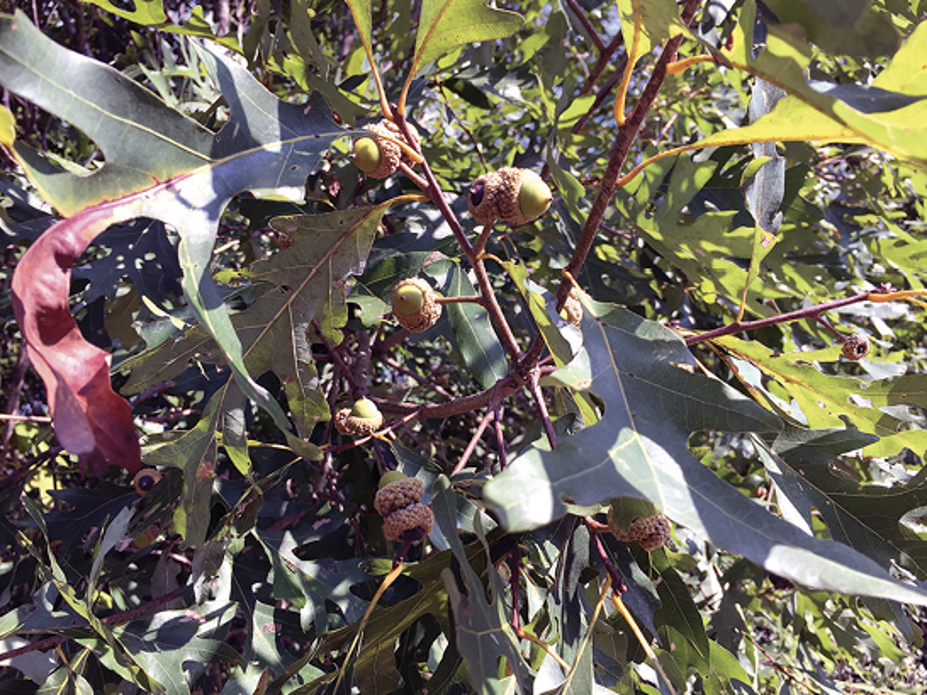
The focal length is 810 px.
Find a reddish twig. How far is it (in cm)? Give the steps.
Location: (780, 318)
Opposite edges: (686, 340), (885, 293)
Apparent size = √((885 − 686)² + (340 − 293)²) = 204 px
True size ≈ 6.8 cm
Depth = focal length × true size ÷ apparent size = 810 × 6.8 ÷ 204 = 27.0 cm
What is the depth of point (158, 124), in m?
0.216
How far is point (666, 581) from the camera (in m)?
0.296
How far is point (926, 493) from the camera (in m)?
0.269
